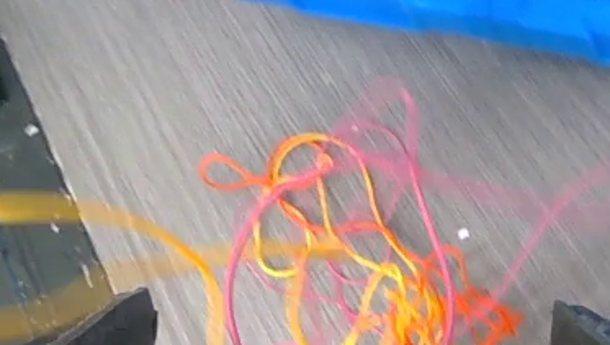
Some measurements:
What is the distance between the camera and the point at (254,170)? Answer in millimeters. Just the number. 397
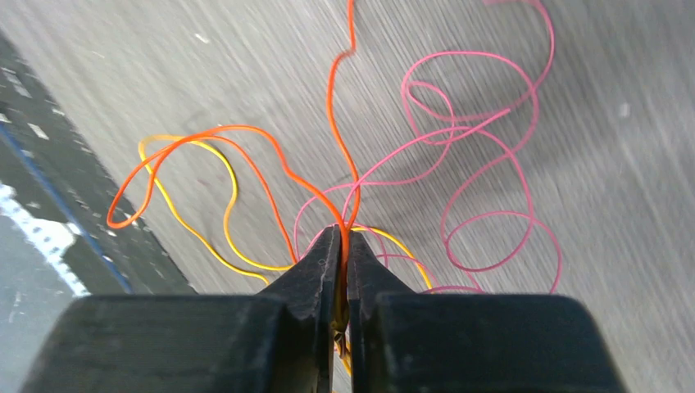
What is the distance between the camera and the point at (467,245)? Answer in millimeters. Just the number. 197
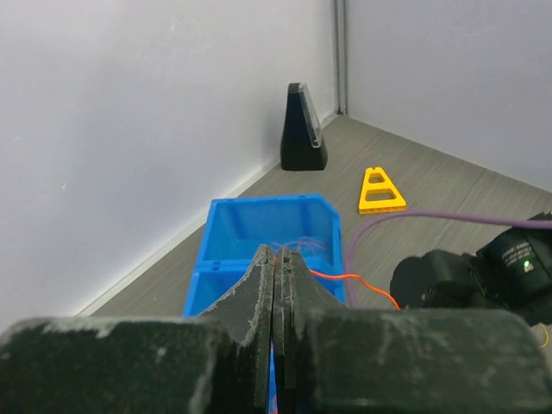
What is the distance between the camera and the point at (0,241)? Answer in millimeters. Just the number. 577
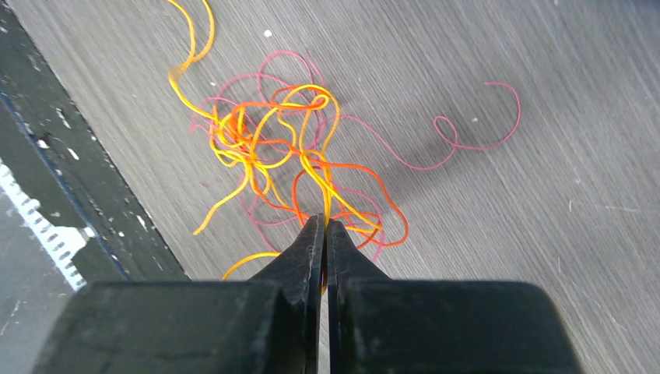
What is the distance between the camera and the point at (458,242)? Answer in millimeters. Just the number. 271
